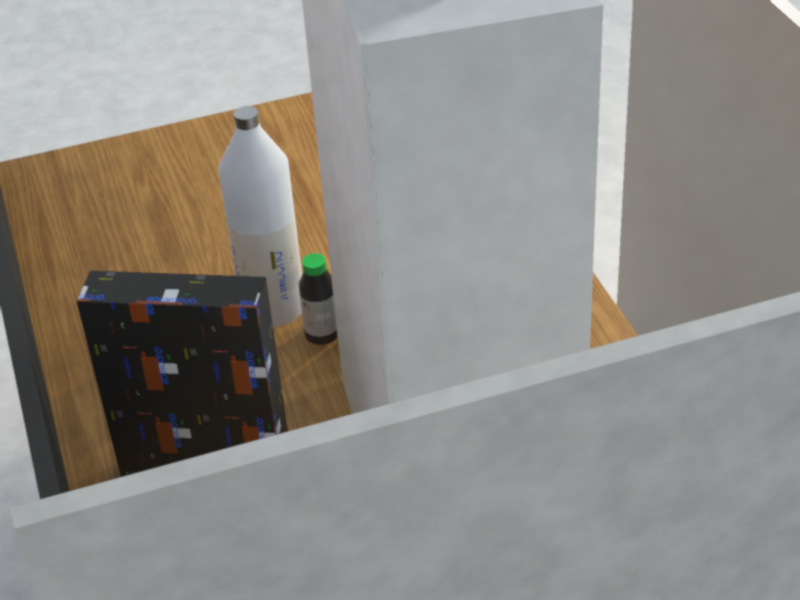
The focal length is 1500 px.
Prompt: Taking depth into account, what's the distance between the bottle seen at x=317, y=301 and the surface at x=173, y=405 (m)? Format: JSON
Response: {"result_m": 0.30}

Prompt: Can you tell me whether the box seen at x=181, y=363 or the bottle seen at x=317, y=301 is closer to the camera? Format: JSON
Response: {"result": "box"}

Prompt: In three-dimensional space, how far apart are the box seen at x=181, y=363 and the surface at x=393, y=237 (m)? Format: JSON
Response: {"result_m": 0.40}

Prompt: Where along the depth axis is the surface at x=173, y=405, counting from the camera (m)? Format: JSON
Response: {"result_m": 1.69}

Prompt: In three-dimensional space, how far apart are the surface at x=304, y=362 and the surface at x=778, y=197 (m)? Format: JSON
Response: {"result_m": 0.78}

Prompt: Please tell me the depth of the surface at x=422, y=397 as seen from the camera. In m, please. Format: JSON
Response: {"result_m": 1.08}

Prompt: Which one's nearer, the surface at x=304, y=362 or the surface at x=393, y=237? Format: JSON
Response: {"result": "surface at x=393, y=237"}

